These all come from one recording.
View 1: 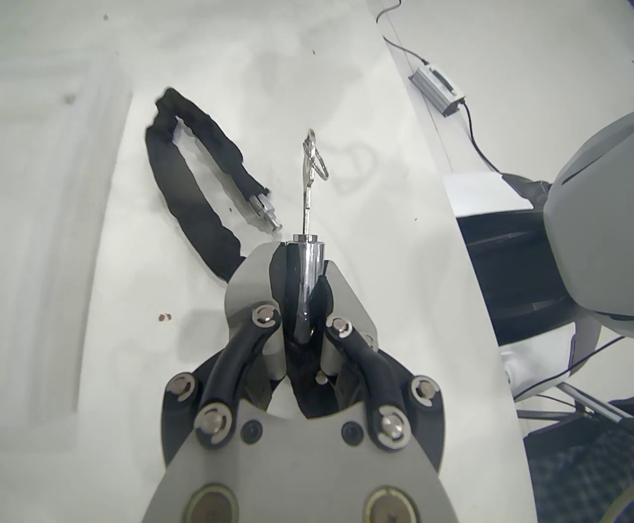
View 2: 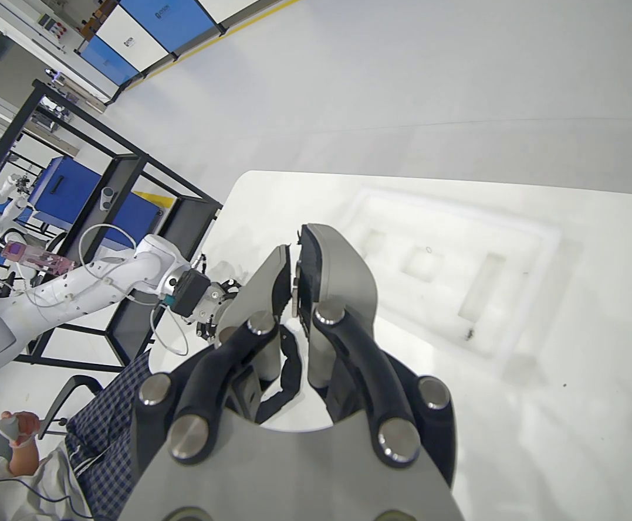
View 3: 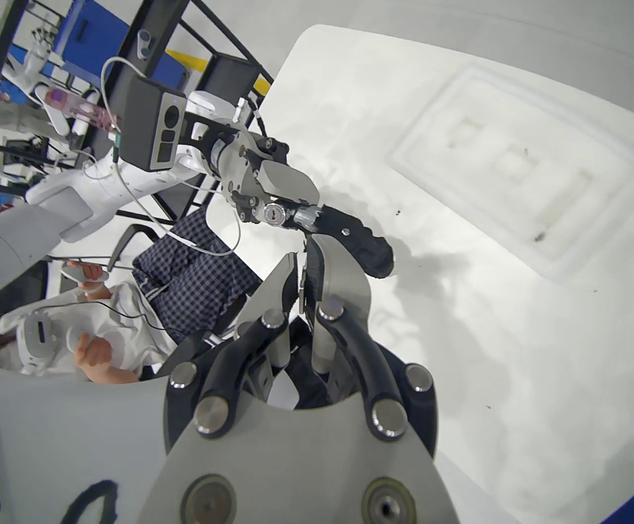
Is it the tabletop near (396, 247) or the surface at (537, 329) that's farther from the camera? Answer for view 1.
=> The farther one is the surface at (537, 329).
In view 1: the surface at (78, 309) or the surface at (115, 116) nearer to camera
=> The closer one is the surface at (78, 309).
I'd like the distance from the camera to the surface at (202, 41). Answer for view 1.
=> Looks like 26.5 centimetres.
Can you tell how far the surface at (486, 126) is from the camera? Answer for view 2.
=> Somewhere near 110.2 centimetres.
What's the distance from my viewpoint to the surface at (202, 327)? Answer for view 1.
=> I'd estimate 18.5 centimetres.
